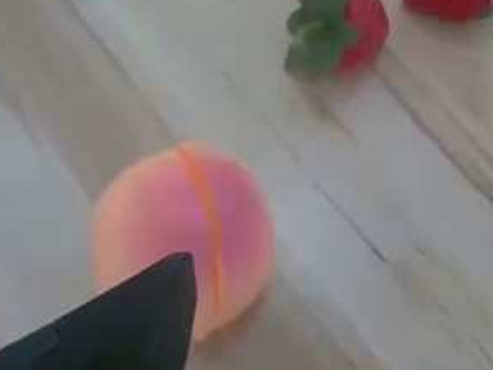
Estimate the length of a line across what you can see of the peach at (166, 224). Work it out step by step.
Physical span ≈ 5.0 cm
Endpoints: (105, 192), (268, 279)
Span in pixels = √((268 − 105)² + (279 − 192)²) = 185 px
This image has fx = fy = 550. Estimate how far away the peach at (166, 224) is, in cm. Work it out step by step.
Depth = focal length × physical span ÷ span in pixels = 550 × 5.0 ÷ 185 = 14.9 cm
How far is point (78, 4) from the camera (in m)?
0.212
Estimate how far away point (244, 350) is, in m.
0.172
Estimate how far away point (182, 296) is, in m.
0.091
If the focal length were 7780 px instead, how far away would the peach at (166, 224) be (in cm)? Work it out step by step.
Depth = focal length × physical span ÷ span in pixels = 7780 × 5.0 ÷ 185 = 210.3 cm
